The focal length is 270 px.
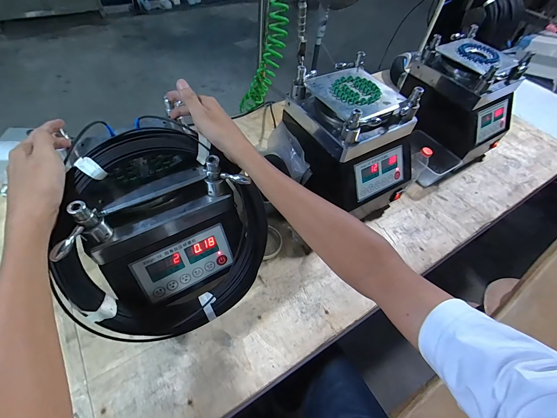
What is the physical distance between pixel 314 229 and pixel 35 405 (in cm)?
31.1

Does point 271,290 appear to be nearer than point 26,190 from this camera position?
No

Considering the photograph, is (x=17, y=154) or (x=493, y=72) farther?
(x=493, y=72)

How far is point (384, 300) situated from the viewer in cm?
32.0

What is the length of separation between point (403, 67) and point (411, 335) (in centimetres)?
119.3

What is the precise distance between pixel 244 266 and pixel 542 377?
14.42 inches

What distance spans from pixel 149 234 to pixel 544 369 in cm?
45.0

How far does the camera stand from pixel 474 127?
29.19 inches

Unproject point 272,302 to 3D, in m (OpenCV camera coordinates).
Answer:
(-0.013, 0.197, 0.572)

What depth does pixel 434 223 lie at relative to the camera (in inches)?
28.73

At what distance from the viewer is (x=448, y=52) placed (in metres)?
0.747

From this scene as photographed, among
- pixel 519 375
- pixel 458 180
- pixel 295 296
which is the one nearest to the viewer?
pixel 519 375

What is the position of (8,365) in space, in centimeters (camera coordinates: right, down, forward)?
(-21.9, 12.7, 22.1)

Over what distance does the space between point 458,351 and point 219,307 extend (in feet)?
1.086

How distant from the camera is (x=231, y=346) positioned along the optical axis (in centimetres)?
51.8

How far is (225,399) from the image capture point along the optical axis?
466mm

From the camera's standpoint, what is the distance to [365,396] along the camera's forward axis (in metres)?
0.572

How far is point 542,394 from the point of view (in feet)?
0.650

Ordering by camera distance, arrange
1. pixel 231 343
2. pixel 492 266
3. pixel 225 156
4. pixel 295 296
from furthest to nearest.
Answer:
pixel 492 266
pixel 295 296
pixel 231 343
pixel 225 156

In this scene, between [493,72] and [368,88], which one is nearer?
[368,88]

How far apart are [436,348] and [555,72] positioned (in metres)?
1.590

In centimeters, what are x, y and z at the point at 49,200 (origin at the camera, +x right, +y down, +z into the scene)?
(-25.7, -0.9, 30.4)

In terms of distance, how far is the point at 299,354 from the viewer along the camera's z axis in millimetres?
518
